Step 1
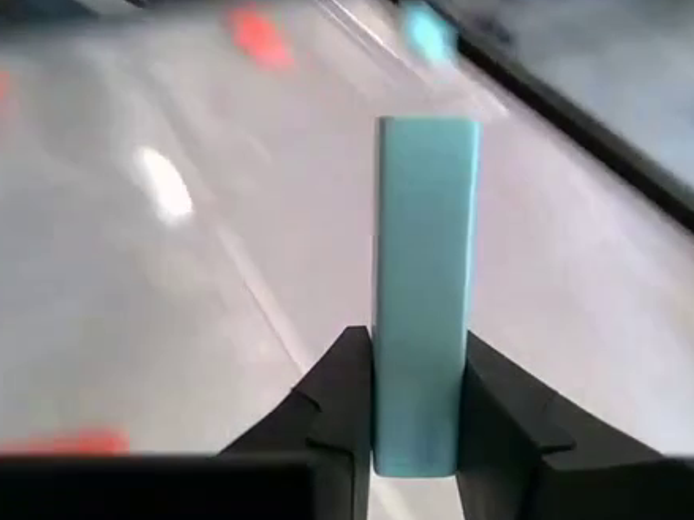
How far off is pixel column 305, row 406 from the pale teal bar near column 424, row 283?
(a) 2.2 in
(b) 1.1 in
b
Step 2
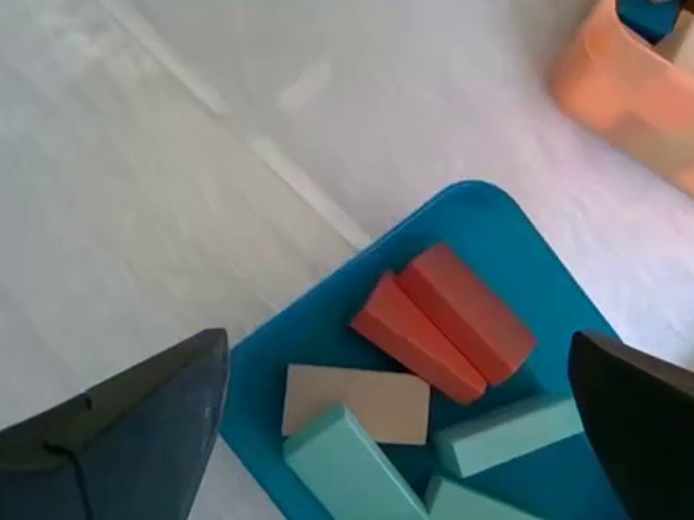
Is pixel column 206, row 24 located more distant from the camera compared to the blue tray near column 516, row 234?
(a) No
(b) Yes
b
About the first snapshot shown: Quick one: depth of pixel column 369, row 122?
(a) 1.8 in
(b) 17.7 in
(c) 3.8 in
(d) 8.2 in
b
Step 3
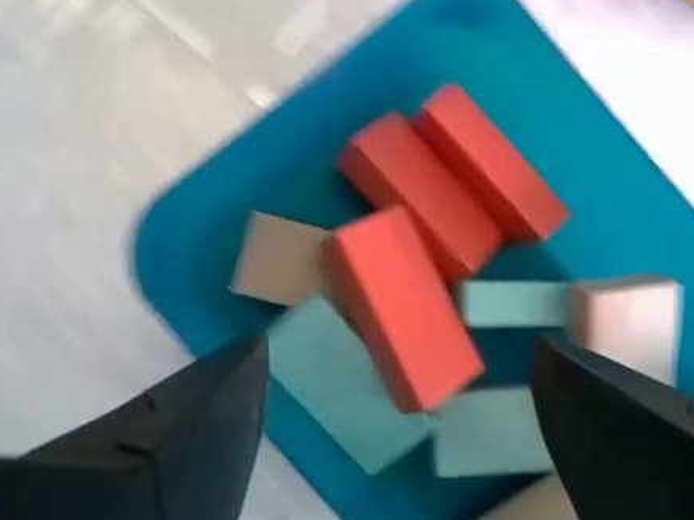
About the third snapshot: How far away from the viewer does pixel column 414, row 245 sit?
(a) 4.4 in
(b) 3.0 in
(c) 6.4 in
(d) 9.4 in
c
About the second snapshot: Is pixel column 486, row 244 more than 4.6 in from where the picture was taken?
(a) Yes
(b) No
a
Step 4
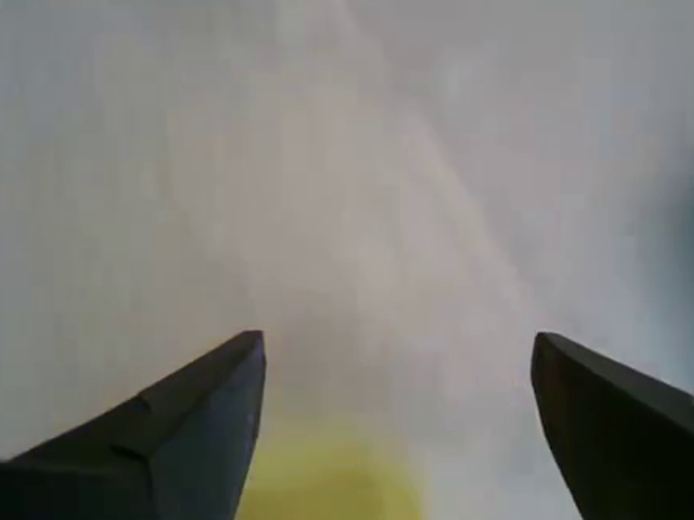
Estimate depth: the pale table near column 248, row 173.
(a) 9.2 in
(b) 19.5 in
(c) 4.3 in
a
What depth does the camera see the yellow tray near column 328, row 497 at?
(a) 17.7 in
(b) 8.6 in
b
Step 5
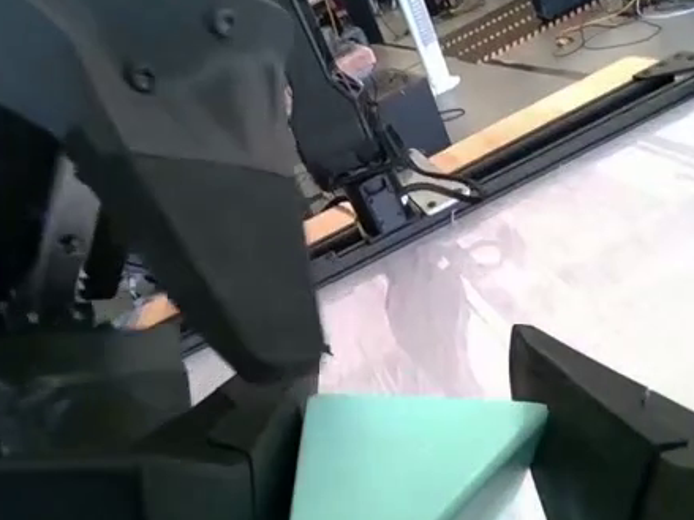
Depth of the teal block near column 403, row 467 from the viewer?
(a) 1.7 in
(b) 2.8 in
b
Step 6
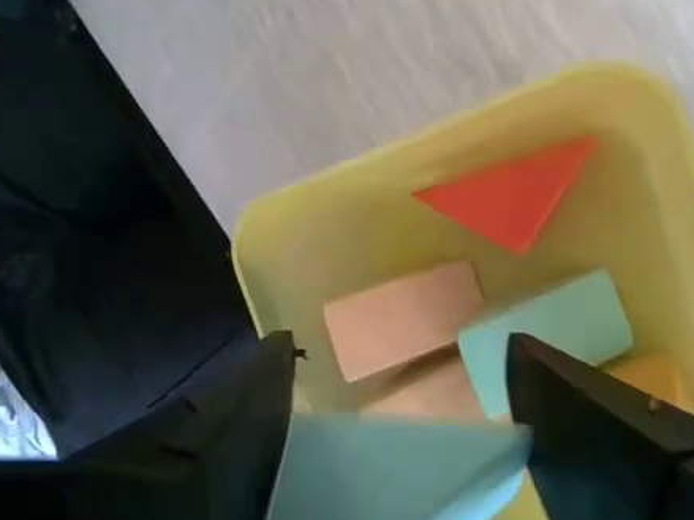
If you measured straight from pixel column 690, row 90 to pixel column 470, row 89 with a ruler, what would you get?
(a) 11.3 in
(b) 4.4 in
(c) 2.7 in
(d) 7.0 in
c
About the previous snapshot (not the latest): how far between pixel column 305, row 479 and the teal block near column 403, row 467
0.5 in
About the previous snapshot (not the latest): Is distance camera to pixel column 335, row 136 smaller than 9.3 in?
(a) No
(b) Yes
a
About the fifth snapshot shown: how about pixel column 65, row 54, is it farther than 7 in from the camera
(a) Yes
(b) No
b
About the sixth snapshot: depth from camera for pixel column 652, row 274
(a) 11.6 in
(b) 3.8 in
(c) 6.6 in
c
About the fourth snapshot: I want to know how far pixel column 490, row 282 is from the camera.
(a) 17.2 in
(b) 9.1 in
b
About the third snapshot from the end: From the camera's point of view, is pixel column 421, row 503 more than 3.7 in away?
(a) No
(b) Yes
b
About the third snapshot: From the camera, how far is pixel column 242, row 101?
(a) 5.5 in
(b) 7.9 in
b
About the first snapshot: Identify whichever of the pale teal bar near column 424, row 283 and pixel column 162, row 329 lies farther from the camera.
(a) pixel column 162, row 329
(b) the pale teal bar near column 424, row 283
a
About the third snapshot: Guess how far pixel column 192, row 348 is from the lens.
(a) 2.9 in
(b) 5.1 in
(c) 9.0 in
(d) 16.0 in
b
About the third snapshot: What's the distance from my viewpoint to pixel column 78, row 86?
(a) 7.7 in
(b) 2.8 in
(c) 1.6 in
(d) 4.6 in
a
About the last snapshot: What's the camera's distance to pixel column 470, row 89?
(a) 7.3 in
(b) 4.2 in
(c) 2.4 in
a
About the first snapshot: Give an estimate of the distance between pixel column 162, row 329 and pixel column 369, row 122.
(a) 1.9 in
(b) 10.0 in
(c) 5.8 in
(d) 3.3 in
b
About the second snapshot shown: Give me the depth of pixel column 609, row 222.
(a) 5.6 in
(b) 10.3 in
b
